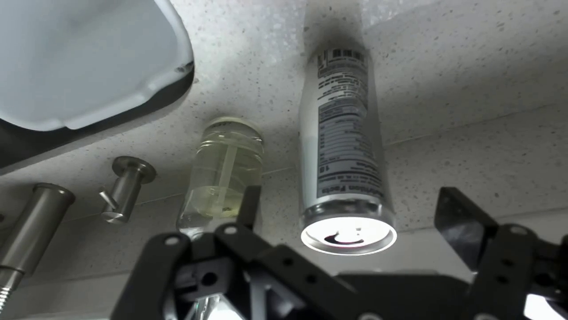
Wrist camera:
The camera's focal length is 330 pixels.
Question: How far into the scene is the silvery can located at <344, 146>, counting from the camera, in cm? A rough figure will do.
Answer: around 20 cm

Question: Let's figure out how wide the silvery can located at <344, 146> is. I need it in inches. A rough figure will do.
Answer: around 2 in

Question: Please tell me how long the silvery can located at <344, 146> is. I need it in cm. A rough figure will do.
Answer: around 16 cm

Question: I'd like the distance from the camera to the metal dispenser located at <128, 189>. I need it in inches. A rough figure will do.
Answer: around 15 in

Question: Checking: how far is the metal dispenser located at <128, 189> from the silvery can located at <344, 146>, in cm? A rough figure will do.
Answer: around 30 cm

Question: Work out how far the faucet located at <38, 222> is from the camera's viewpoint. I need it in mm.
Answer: around 438 mm

